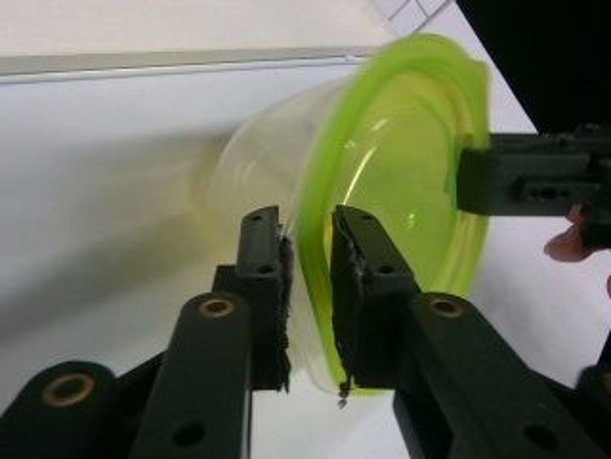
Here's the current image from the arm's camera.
Report the depth value at the spot at pixel (487, 196). Answer in inches.
Answer: About 6.1 inches
Give the pixel coordinates of the container.
Answer: (398, 155)
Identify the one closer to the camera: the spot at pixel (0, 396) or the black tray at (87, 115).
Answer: Not in frame
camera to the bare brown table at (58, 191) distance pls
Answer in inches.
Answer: Not in the image
Could you work out the distance between the spot at pixel (438, 196) and the spot at pixel (94, 209)? Answer in inches.
Answer: About 4.8 inches
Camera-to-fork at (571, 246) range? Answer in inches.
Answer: Fork not visible
